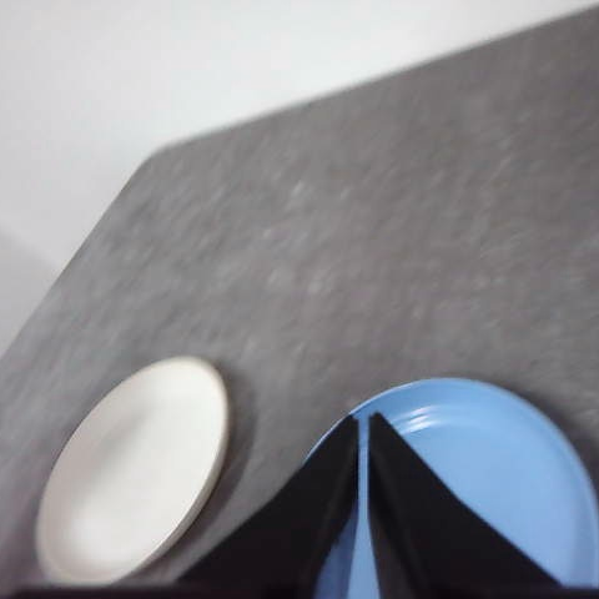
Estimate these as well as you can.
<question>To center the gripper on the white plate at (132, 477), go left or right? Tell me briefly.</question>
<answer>My answer: left.</answer>
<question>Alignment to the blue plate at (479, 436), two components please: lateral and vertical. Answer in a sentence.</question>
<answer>Move 0.075 meters to the right and 0.140 meters down to align with the blue plate at (479, 436).</answer>
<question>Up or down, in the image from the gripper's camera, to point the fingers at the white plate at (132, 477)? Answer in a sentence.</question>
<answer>I'd say down.</answer>
